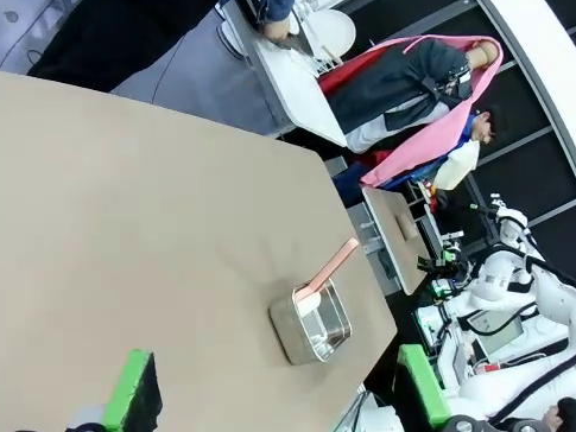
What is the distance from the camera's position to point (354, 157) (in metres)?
2.39

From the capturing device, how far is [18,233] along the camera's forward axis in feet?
1.16

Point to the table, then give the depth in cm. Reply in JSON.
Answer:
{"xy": [46, 221], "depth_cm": 38.8}

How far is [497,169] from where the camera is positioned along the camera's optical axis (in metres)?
4.34

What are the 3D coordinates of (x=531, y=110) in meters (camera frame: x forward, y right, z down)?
(4.094, 2.646, -1.167)

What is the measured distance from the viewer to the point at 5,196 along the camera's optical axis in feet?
1.16

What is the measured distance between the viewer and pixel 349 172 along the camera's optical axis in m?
2.34

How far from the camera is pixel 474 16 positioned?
427.8 cm

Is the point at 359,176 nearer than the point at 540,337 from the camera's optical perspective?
Yes

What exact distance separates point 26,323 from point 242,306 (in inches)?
13.41

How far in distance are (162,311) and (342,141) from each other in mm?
1411

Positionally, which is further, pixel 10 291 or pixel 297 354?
pixel 297 354

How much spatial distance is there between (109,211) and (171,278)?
113 millimetres

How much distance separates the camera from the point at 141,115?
0.61m

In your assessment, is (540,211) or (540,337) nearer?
(540,337)

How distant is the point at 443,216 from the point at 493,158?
888 millimetres

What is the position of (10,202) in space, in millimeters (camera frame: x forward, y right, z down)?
(358, -268, -16)

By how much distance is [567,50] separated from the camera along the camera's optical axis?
12.271 ft
